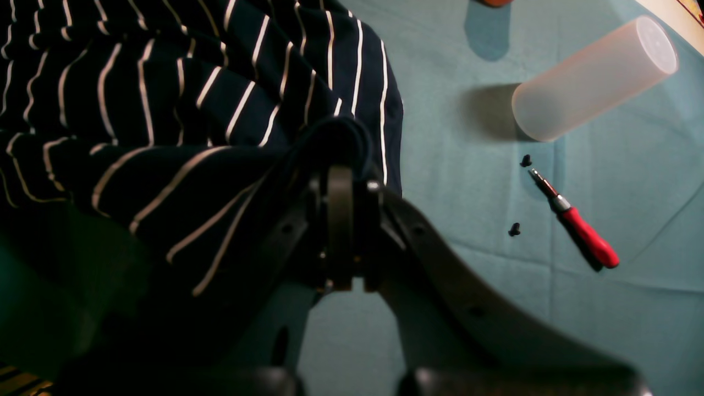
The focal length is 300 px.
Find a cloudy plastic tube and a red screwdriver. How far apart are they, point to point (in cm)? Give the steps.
Cloudy plastic tube: pixel (591, 80), depth ≈ 29.8 cm
Red screwdriver: pixel (582, 230), depth ≈ 35.8 cm
Gap in the image plane ≈ 16.1 cm
Depth gap = 35.8 - 29.8 = 6.0 cm
Total distance = sqrt(gap in the image plane^2 + depth gap^2) = sqrt(16.1^2 + 6.0^2) = 17.2 cm
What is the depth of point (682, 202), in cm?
44.1
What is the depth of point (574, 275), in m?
0.35
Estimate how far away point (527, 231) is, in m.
0.35
